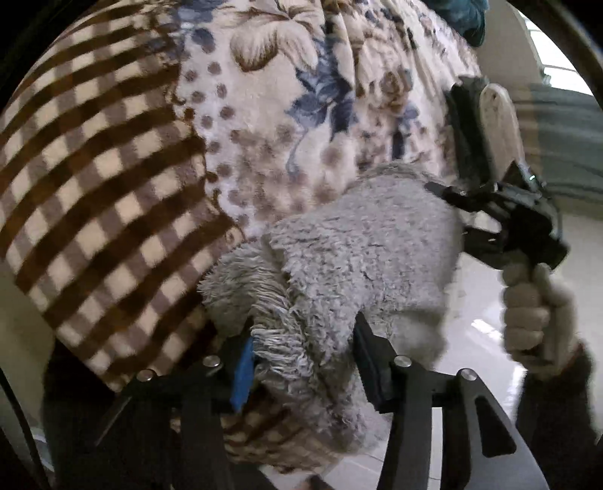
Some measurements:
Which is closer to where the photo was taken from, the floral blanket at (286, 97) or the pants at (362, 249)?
The pants.
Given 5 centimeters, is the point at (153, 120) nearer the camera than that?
Nope.
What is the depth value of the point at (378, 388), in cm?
Approx. 6.7 centimeters.
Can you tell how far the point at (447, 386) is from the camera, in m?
Approx. 0.060 meters.
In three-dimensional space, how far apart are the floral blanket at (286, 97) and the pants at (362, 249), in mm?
Approx. 140 millimeters.
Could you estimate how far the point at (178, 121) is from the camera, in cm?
Approx. 11.4 centimeters.
